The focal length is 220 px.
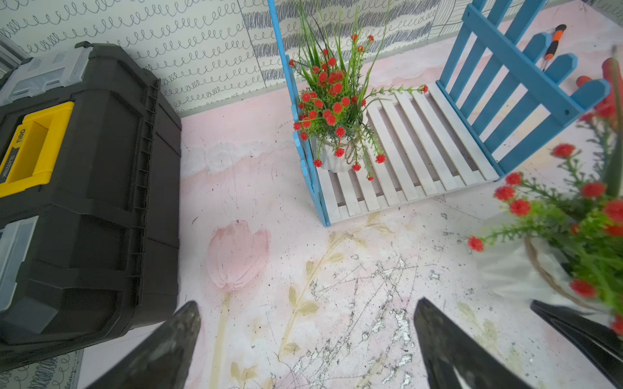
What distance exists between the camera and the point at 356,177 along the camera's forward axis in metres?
0.37

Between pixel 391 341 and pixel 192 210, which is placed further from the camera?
pixel 192 210

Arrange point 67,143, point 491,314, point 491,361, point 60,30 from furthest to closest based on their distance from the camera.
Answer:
point 60,30, point 491,314, point 67,143, point 491,361

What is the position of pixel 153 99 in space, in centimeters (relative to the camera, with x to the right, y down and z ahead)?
(-27.1, -14.9, 38.4)

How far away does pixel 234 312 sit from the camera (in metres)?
0.32

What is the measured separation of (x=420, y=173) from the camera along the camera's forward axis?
0.35 metres

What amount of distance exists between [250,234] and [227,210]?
0.216ft

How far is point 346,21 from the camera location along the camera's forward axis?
45.3 centimetres

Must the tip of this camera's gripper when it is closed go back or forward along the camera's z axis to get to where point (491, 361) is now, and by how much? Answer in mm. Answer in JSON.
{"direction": "back", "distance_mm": 32}

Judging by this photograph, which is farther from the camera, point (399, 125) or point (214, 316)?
point (399, 125)

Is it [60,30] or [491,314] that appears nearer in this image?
[491,314]

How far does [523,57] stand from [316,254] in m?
0.36

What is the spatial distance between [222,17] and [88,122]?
0.28 m

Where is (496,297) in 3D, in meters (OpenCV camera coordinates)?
(0.246, 0.132, 0.285)

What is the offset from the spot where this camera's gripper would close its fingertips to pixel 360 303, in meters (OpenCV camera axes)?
(0.073, 0.097, 0.208)

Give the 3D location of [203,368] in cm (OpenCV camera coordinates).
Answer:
(-14.1, 22.8, 29.6)

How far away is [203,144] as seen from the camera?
18.37 inches

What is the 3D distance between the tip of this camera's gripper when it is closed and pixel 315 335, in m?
0.24

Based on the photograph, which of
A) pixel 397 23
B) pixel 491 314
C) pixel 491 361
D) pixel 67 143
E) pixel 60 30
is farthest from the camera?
pixel 397 23

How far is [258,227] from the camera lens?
1.216 feet

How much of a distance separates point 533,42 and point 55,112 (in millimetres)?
589

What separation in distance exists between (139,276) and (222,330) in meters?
0.13

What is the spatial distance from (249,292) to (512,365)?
0.34m

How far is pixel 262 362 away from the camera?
28.9cm

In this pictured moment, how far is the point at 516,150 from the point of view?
303 millimetres

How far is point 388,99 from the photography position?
0.43 metres

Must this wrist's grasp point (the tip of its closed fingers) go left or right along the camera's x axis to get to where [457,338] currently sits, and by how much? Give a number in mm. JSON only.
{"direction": "right", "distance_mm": 49}
